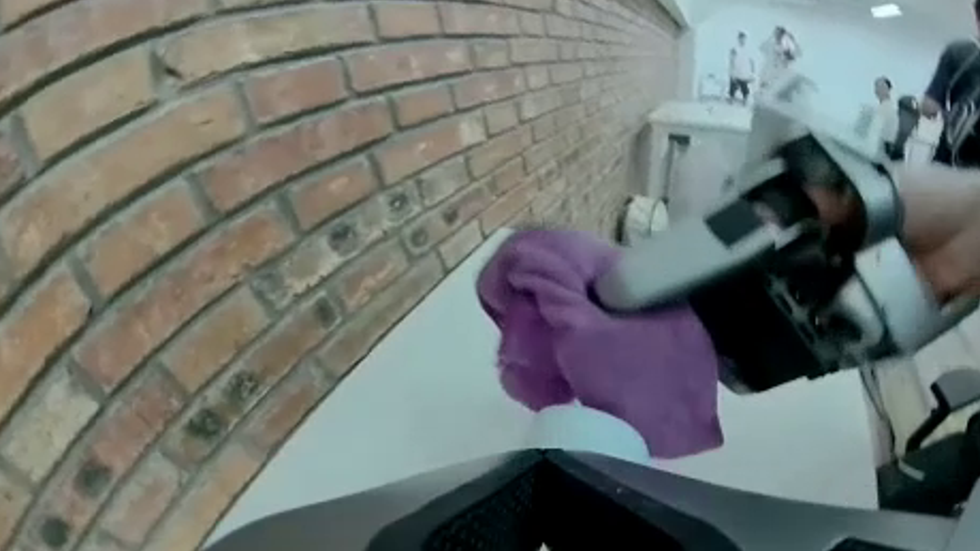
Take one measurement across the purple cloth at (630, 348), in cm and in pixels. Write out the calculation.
Real size ≈ 12.7 cm
Edges: (478, 291), (716, 381)
Size in pixels = sqrt((716 - 478)^2 + (381 - 291)^2) = 254 px
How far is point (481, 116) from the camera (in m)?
0.52
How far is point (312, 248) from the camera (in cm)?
31.5
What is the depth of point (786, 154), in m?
0.12
